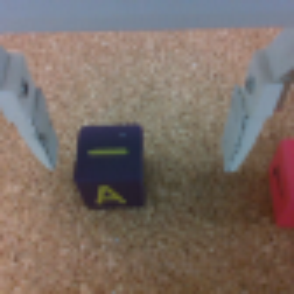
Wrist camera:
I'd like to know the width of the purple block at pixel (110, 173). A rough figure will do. About 0.03 m
